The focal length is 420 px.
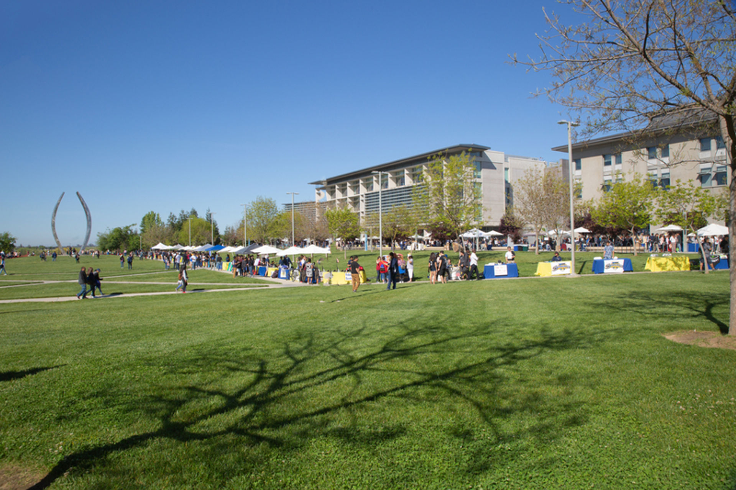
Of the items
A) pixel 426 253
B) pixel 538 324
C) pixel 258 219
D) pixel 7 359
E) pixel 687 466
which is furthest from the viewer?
pixel 258 219

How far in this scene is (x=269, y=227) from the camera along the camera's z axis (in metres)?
74.1

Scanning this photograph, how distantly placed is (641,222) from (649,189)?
10.2ft

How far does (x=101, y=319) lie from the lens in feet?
44.0

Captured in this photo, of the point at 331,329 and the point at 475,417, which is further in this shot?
the point at 331,329

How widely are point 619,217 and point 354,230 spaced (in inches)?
1242

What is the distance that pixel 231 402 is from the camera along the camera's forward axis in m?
5.75

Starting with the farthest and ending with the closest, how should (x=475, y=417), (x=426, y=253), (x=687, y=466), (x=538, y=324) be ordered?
(x=426, y=253), (x=538, y=324), (x=475, y=417), (x=687, y=466)

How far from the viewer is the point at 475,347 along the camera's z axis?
823 cm

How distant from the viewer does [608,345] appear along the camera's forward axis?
26.4ft

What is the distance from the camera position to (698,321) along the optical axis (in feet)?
32.1

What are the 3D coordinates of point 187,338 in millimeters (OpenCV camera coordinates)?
(-4153, 2145, 9727)

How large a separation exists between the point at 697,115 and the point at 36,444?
12452mm

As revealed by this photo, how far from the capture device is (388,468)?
13.6 feet

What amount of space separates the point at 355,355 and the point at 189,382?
2.89m

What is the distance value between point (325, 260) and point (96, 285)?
30.5m

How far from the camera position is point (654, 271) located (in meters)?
25.4

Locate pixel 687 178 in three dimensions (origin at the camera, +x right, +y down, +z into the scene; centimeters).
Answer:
(3928, -821, 5200)

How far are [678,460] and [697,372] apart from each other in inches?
114

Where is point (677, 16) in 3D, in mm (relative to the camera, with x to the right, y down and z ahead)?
(5525, -4080, 7531)

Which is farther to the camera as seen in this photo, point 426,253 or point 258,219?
point 258,219

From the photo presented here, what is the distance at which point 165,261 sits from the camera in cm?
5200

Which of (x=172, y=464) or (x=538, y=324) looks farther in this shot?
(x=538, y=324)
